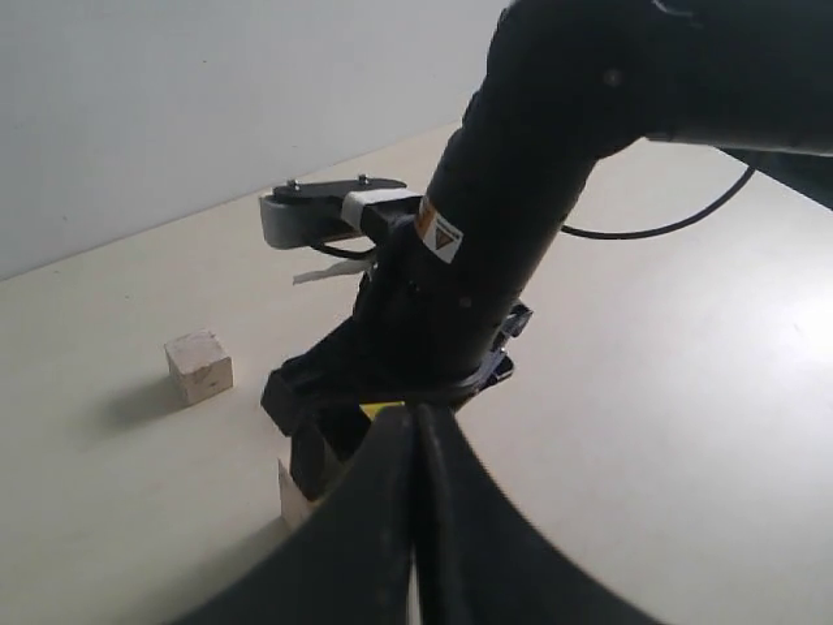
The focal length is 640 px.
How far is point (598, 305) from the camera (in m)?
0.667
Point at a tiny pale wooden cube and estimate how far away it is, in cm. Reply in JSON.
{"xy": [198, 358], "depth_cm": 51.0}
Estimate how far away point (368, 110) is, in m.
0.784
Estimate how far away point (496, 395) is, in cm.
56.8
